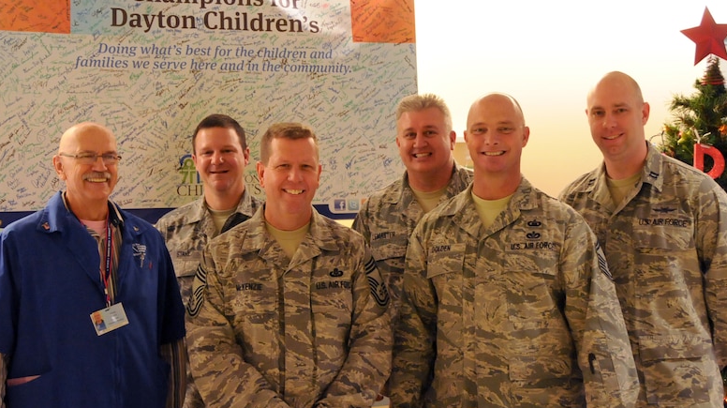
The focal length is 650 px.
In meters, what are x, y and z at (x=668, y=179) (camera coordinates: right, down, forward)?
(1.37, -0.11, 2.90)

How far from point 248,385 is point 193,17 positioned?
8.53 ft

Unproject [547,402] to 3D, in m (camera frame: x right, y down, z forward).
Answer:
(0.66, 0.71, 2.31)

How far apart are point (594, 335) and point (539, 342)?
20 centimetres

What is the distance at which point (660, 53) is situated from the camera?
5423 mm

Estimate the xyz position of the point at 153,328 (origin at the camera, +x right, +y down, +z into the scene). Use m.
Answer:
(-0.83, 0.49, 2.57)

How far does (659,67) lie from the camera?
214 inches

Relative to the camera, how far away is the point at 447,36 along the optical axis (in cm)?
490

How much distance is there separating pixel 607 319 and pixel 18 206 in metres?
3.24

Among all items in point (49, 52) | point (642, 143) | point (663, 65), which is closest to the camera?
point (642, 143)

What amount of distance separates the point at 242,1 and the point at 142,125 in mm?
998

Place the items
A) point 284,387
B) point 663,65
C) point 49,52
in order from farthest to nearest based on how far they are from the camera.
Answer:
1. point 663,65
2. point 49,52
3. point 284,387

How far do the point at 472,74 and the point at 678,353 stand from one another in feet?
9.17

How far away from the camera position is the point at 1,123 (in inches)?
148

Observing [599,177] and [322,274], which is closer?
[322,274]

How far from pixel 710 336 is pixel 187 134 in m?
3.06

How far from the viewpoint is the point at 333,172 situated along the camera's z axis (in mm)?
4240

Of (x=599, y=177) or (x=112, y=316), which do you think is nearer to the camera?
(x=112, y=316)

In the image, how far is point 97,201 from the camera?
2558mm

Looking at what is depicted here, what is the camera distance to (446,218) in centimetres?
259

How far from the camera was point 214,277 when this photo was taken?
8.12ft

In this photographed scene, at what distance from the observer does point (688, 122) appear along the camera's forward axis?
4203 millimetres

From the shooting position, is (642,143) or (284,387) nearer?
(284,387)
